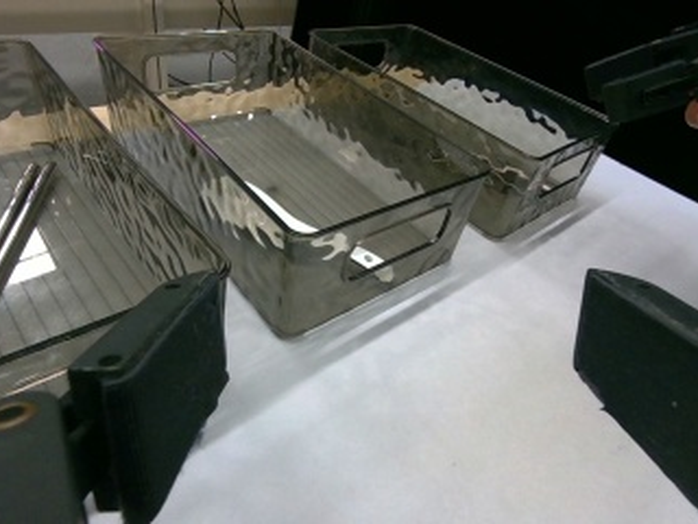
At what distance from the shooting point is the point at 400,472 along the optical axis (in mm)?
220

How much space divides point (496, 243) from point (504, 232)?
0.011 m

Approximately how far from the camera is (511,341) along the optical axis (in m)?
0.295

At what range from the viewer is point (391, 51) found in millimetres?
540

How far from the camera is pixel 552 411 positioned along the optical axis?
259mm

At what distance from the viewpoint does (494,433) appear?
243mm

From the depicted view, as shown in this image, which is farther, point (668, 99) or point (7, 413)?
point (668, 99)

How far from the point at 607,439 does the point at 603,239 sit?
0.211 m

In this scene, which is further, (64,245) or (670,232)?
(670,232)

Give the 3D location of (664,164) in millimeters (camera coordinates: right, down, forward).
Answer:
(496, -153, 724)

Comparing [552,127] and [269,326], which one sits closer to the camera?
[269,326]

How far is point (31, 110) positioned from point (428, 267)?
11.91 inches

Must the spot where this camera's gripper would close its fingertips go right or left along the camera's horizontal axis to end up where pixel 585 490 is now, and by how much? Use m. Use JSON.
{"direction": "right", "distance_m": 0.103}

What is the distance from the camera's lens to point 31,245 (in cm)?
28.5

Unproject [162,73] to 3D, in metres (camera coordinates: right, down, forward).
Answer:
(-0.154, -0.156, 0.394)

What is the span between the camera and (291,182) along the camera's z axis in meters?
0.386

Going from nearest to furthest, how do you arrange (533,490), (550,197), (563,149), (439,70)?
1. (533,490)
2. (563,149)
3. (550,197)
4. (439,70)

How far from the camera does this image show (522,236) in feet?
1.268

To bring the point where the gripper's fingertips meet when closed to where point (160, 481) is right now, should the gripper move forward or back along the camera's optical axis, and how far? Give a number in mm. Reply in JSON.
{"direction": "back", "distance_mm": 41}

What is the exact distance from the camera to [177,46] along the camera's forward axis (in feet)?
1.271

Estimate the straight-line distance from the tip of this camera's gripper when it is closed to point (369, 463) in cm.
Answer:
13.9

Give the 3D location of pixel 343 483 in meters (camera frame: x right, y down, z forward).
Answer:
(-0.002, 0.100, 0.212)

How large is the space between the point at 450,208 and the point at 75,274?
22.3cm

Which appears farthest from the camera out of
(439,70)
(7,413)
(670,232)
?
(439,70)

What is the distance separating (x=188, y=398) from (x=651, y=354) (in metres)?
0.076

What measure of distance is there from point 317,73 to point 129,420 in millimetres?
382

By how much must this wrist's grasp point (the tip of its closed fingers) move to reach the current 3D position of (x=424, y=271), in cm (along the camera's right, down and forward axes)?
(3.9, -0.1, 21.3)
